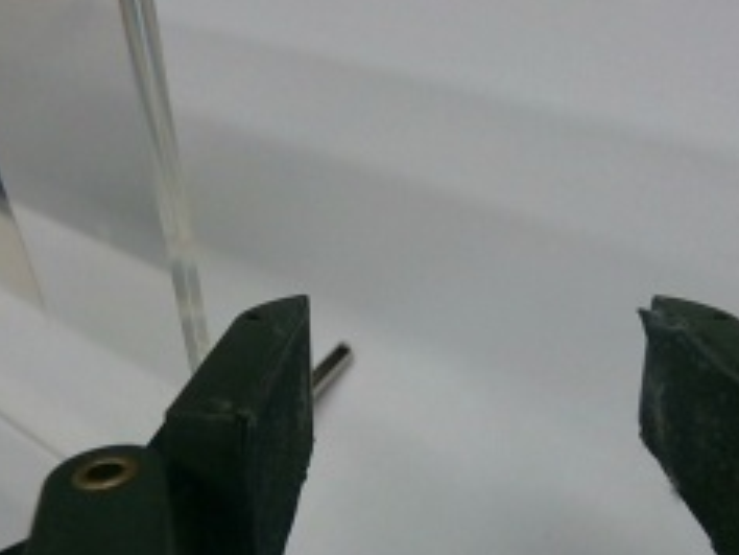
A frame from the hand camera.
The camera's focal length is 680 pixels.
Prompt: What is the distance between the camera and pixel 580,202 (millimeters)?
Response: Approx. 251 millimeters

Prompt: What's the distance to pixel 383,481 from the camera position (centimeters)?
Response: Approx. 18 centimeters

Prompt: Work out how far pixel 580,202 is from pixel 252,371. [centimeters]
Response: Approx. 20 centimeters

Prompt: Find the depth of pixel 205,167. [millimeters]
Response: Approx. 296 millimeters

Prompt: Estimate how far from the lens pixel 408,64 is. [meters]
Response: Approx. 0.34 meters

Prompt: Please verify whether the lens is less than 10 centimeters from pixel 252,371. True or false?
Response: True

